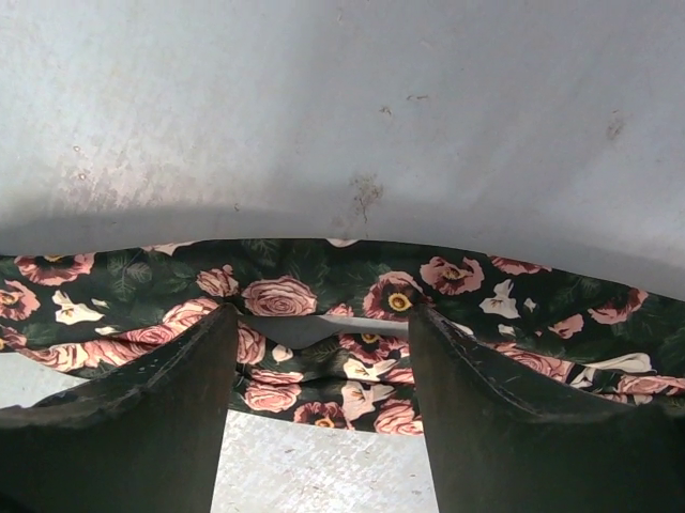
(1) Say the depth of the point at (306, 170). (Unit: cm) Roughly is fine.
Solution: 13 cm.
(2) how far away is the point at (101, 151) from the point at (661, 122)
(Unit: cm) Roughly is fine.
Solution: 16 cm.
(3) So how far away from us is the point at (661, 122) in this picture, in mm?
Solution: 129 mm.
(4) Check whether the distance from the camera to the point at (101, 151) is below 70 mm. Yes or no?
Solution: No.
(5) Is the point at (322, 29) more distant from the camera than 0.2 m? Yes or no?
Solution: No.
